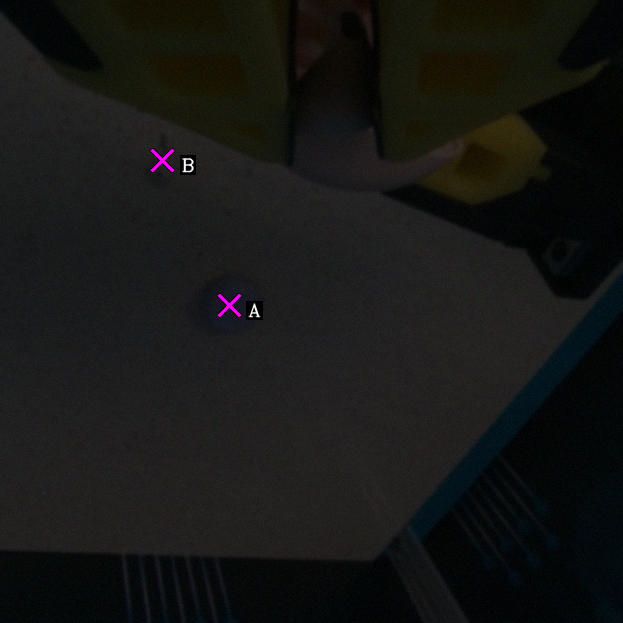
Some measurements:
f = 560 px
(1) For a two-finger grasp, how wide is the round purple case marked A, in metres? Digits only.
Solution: 0.050
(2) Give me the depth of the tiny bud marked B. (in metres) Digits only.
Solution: 0.367
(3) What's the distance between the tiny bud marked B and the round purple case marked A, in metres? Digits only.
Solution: 0.119
